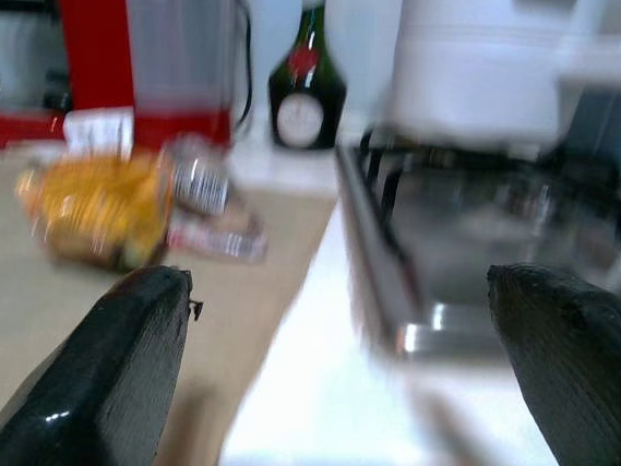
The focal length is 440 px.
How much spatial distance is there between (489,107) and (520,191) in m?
0.09

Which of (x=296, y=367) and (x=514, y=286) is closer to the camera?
(x=514, y=286)

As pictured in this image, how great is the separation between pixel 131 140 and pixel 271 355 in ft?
1.04

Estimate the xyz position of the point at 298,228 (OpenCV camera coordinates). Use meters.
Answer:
(-0.008, -0.003, 0.292)

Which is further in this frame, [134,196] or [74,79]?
[74,79]

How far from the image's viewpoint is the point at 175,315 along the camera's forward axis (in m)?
0.09

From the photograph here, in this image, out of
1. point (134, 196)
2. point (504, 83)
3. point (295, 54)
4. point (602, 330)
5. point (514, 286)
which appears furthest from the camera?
point (295, 54)

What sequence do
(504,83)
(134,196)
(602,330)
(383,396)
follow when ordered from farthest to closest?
(504,83)
(134,196)
(383,396)
(602,330)

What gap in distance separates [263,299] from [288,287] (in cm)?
1.7

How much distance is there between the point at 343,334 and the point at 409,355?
0.03m

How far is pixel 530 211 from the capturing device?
0.32 metres

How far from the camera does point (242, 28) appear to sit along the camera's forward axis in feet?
1.72

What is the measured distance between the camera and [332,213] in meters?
0.33

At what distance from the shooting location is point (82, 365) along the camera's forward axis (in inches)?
2.39

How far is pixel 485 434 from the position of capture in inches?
5.67

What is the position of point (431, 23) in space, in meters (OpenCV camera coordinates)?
(0.110, -0.190, 0.402)

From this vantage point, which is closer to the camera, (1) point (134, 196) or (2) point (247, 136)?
(1) point (134, 196)

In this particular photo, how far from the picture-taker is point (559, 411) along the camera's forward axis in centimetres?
7.7

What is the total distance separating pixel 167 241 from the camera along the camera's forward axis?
234 millimetres

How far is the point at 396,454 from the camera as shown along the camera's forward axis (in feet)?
0.45

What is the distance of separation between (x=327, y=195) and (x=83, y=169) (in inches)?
7.96

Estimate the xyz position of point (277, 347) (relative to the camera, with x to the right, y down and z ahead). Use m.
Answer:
(-0.013, 0.046, 0.175)

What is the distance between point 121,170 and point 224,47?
285 millimetres
